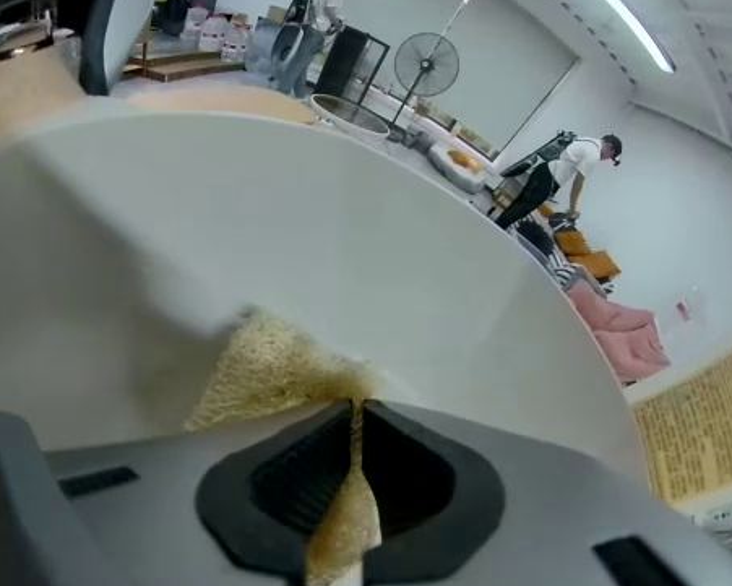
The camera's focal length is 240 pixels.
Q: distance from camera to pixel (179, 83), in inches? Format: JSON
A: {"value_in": 69.8}
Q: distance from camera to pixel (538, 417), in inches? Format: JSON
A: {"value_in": 4.8}
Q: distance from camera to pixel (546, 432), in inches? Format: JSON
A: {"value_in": 4.6}
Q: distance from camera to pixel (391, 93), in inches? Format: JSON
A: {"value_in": 117.0}
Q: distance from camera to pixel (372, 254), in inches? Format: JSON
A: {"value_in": 4.7}
